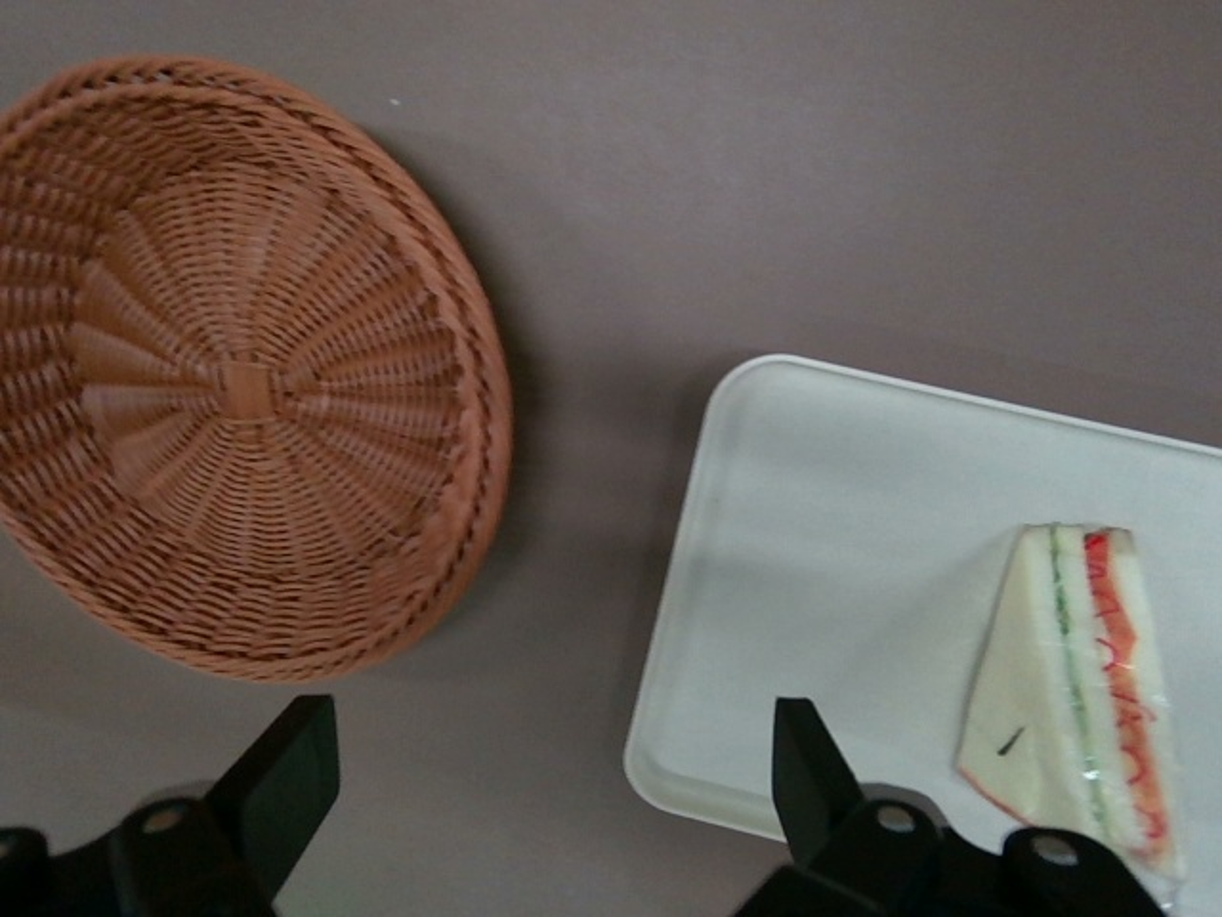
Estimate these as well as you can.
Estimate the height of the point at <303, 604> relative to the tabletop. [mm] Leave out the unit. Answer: 22
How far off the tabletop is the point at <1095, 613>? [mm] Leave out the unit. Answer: 36
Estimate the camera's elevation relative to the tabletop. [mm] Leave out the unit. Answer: 359
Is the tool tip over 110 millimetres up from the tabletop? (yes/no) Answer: yes
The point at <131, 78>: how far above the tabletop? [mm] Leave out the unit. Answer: 54
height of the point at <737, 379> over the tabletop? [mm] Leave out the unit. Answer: 0
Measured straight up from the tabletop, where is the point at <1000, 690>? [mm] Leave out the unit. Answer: 25
